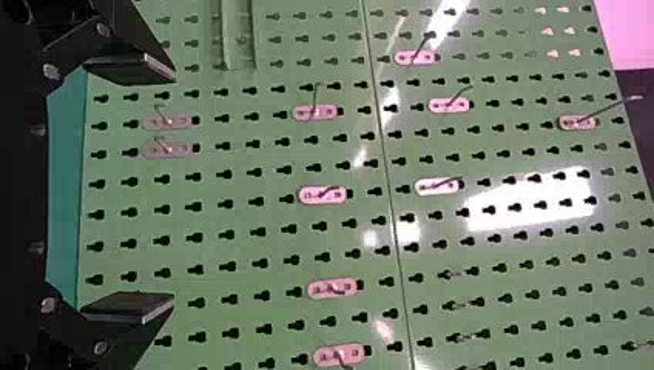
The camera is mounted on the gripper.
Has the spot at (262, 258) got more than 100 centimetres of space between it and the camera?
no
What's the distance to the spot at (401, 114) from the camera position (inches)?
24.8 inches
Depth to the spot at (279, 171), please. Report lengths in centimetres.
60.7 centimetres
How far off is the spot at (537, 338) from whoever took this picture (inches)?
22.5 inches
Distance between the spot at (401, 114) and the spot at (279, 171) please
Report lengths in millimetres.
253 millimetres
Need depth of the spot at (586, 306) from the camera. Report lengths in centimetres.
59.1 centimetres
